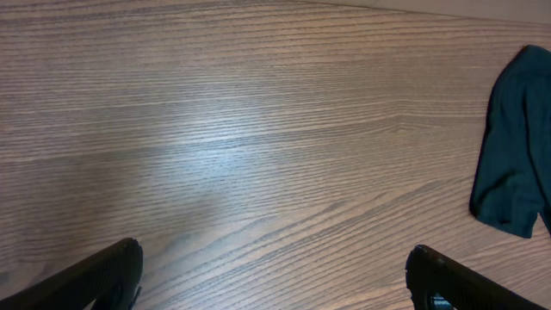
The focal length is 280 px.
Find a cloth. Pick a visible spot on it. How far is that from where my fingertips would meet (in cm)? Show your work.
Where the fingertips would meet: pixel (273, 254), depth ~ 9.5 cm
Cloth: pixel (511, 189), depth ~ 45.7 cm
Ahead = object depth - fingertip depth = 45.7 - 9.5 = 36.2 cm
Right of the fingertips ~ 39.0 cm
Down from the fingertips ~ 2.1 cm
Straight-line distance = sqrt(ahead**2 + right**2 + down**2) = sqrt(36.2**2 + 39.0**2 + 2.1**2) = 53.3 cm
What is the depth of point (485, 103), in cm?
46.4
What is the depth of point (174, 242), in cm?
28.0
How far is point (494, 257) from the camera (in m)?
0.448
